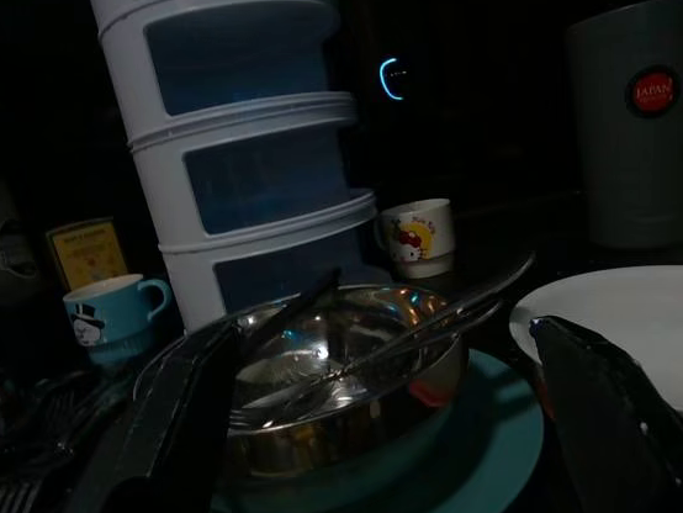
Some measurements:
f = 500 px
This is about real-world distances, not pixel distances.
d(the spot at pixel <112, 487>, the spot at pixel <486, 418>): 23.9 cm
less depth (the spot at pixel <26, 257> vs the spot at pixel <486, 418>): the spot at pixel <486, 418>
farther from lens, the spot at pixel <456, 352> or the spot at pixel <112, 487>: the spot at pixel <456, 352>
